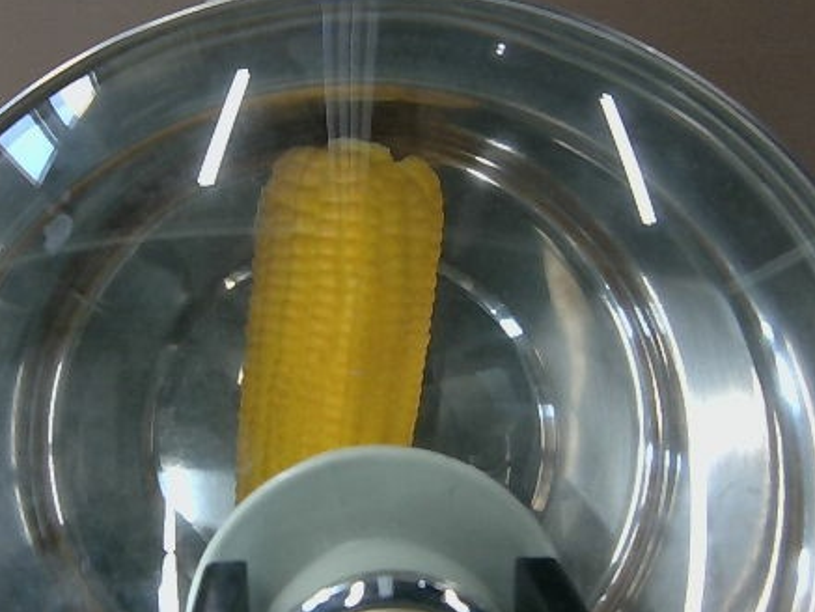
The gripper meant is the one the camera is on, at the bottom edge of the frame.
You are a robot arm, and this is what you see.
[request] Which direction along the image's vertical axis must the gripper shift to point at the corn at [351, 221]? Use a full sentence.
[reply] As shown by the wrist cam, the gripper reaches the corn in aim by moving up.
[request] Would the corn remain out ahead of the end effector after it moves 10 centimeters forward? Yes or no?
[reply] no
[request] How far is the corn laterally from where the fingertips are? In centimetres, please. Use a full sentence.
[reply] The sideways correction needed to align the end effector with the corn is 0.3 centimeters left.
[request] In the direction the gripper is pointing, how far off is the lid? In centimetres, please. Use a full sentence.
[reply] The approach-axis offset between the TCP and the lid is 8.8 centimeters.
